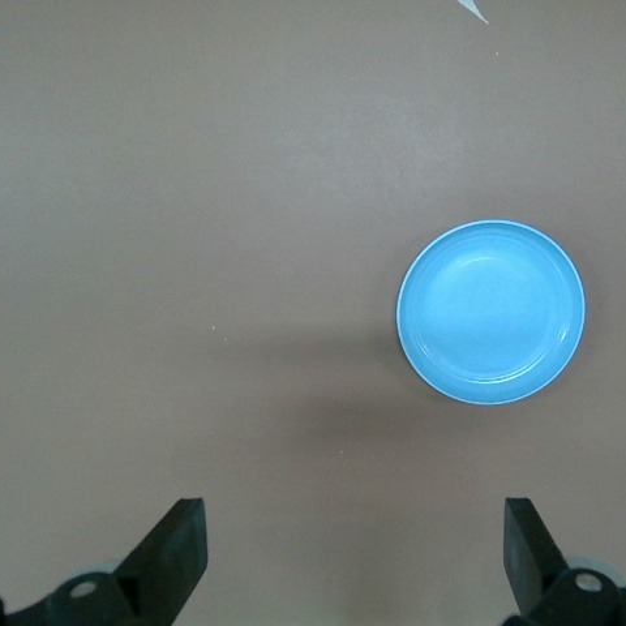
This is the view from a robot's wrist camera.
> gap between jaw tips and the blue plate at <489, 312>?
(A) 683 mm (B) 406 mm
B
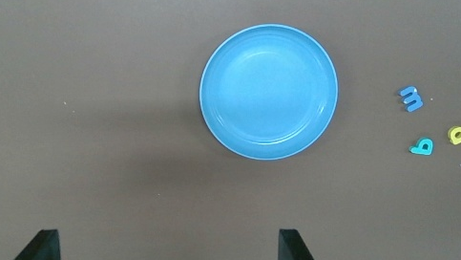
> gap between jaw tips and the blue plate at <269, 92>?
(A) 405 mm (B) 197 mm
A
